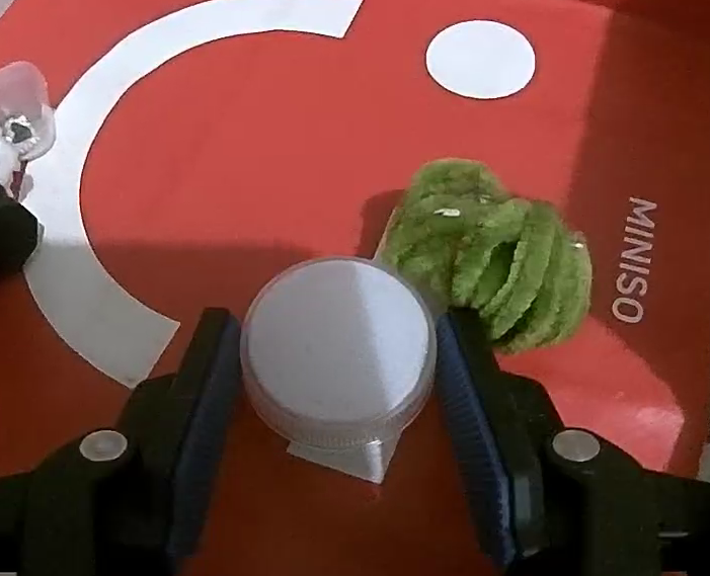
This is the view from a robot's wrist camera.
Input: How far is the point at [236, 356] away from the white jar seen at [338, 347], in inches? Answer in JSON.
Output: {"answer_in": 0.8}
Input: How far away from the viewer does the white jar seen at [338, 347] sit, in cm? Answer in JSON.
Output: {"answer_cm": 12.1}
